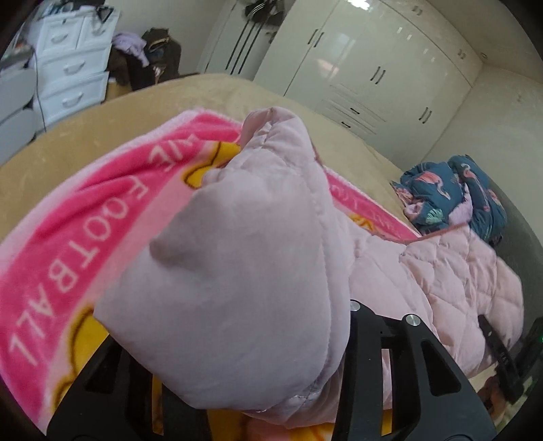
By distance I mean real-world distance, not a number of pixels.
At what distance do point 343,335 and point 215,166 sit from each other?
366mm

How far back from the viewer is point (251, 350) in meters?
0.057

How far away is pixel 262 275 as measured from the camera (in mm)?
65

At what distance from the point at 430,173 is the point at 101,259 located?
1.276 metres

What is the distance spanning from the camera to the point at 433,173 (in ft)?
2.775

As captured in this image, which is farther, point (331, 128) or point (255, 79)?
point (255, 79)

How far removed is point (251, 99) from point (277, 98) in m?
0.348

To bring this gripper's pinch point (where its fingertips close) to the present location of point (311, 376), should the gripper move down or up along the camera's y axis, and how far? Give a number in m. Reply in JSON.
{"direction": "down", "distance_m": 0.024}

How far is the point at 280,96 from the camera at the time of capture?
1264 mm

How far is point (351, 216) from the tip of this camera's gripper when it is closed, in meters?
0.405

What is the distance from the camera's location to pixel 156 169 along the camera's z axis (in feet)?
0.985

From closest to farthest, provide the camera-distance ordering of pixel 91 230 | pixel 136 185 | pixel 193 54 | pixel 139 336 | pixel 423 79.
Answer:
pixel 139 336 < pixel 91 230 < pixel 136 185 < pixel 423 79 < pixel 193 54

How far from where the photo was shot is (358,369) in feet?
0.155

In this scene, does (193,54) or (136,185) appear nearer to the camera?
(136,185)

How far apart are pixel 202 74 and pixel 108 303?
1231 mm

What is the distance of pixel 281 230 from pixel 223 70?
127.96 inches

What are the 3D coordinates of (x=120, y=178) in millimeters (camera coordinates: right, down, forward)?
(-221, -55, 246)

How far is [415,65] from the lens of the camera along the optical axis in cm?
148.2

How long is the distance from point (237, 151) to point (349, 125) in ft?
7.434

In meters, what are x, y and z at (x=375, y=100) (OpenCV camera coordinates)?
(1.204, -1.330, 1.928)

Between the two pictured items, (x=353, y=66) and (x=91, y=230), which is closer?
(x=91, y=230)

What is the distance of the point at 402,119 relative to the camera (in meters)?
1.982

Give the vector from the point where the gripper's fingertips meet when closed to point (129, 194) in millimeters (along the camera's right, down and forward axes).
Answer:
(-201, -65, 117)

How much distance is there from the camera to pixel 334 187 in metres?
0.533

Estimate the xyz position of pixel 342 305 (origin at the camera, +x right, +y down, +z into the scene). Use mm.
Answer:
(26, 33, 69)

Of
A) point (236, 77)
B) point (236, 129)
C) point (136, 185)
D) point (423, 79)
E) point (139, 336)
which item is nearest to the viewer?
point (139, 336)

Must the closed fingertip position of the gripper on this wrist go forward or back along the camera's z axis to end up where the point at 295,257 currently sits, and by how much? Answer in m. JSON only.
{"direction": "back", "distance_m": 0.061}
